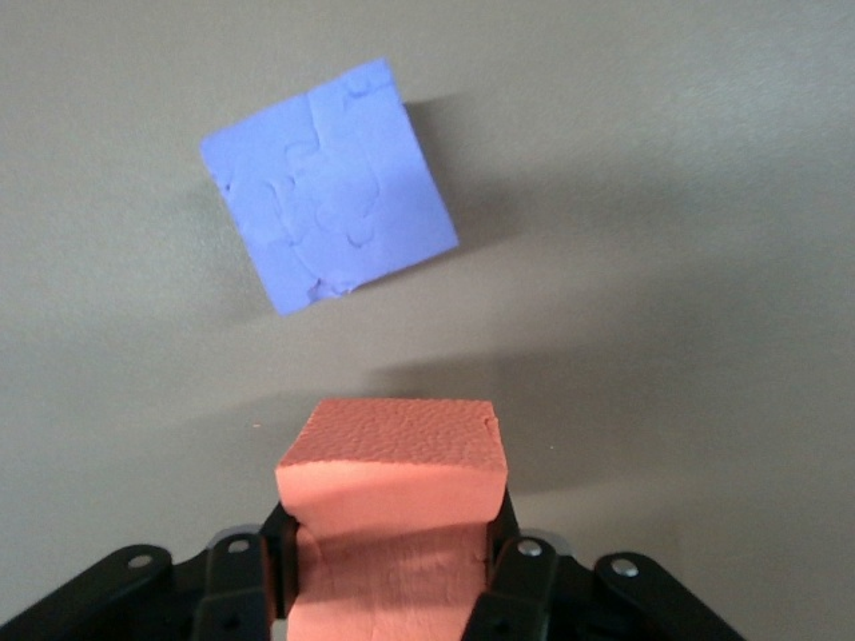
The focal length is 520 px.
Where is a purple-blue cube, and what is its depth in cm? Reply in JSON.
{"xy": [330, 183], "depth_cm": 15.3}
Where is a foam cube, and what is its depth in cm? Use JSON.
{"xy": [394, 468], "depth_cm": 12.8}
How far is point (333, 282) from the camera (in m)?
0.160
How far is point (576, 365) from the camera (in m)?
0.227
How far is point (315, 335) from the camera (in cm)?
22.4
